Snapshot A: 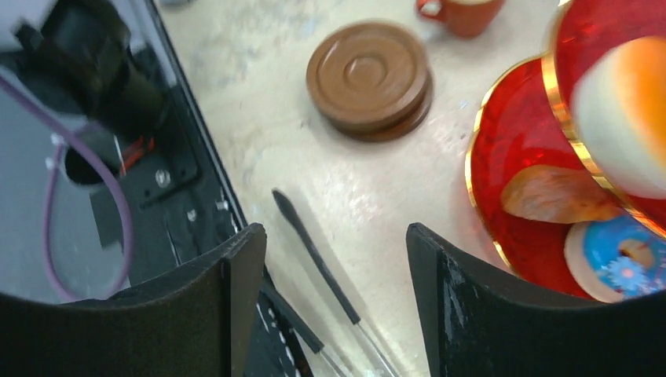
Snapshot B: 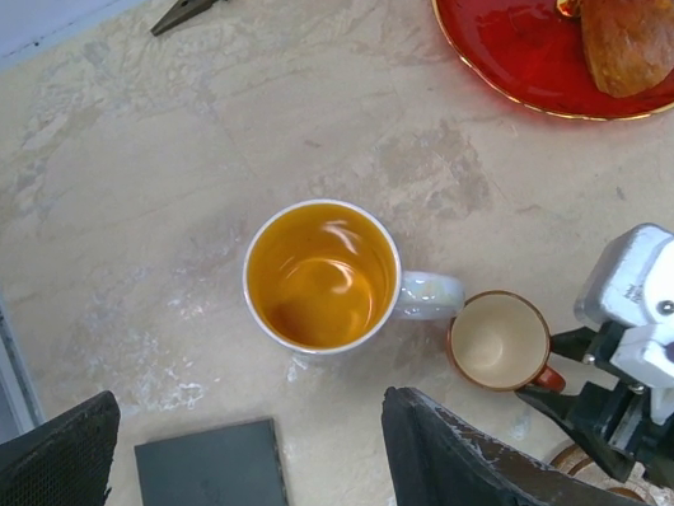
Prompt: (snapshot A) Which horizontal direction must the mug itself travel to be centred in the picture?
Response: left

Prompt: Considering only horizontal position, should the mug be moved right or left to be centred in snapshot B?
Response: left

